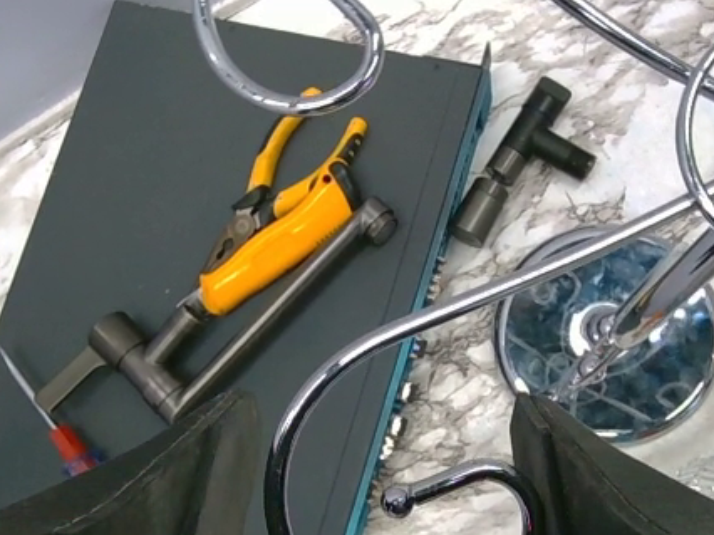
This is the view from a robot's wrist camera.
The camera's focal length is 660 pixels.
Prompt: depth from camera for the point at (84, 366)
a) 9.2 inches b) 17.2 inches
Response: b) 17.2 inches

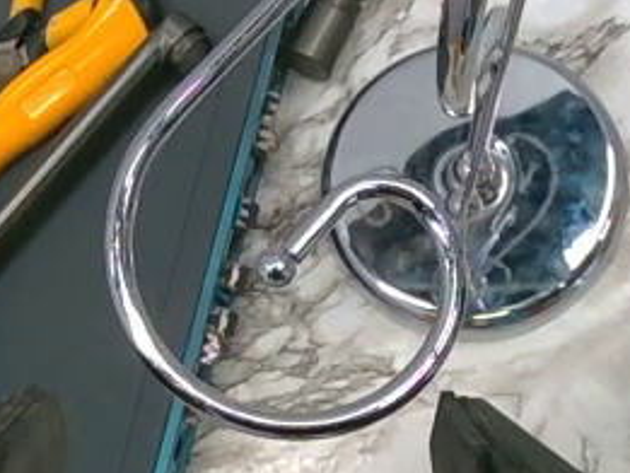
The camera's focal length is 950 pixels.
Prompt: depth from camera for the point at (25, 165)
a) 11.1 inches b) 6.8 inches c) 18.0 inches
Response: c) 18.0 inches

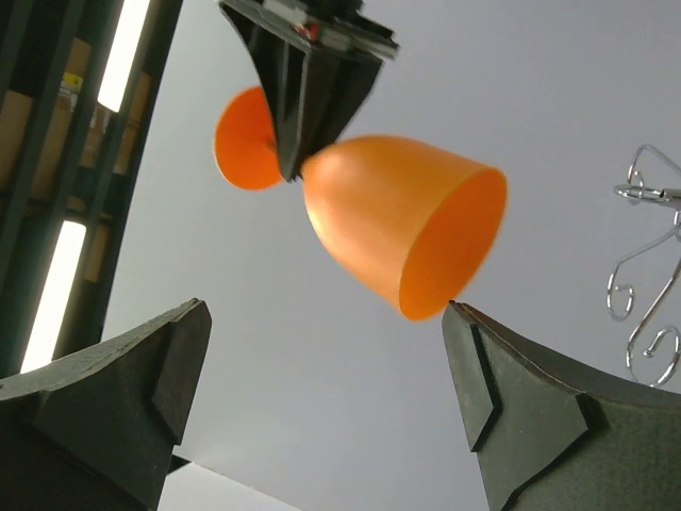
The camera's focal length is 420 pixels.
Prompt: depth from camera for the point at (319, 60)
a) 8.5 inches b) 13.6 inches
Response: a) 8.5 inches

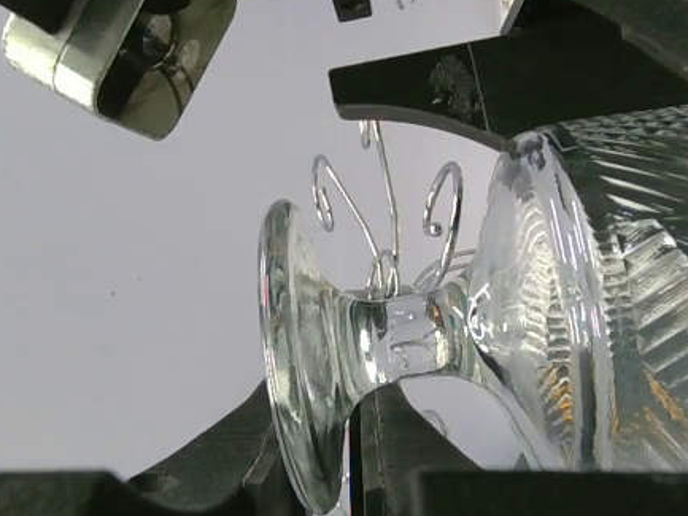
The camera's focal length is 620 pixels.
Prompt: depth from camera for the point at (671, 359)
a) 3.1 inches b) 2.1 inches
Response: a) 3.1 inches

